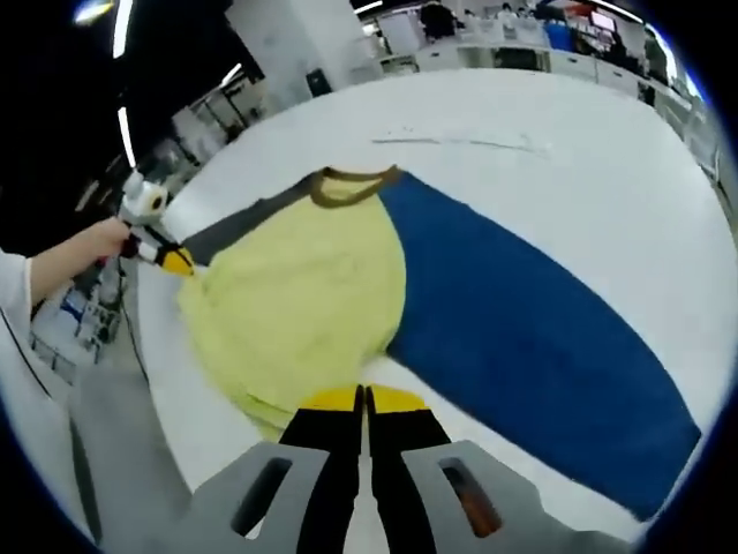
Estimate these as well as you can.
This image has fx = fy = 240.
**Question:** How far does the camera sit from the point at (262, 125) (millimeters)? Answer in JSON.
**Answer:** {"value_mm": 1228}

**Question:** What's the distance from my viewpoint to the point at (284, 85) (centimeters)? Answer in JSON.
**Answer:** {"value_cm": 222.8}

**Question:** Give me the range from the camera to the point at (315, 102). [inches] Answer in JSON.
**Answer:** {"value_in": 36.9}

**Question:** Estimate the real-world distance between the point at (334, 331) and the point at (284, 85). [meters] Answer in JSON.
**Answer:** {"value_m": 3.318}

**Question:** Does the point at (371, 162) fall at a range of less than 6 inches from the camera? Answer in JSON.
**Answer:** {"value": false}

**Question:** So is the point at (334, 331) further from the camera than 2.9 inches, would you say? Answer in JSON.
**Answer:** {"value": true}

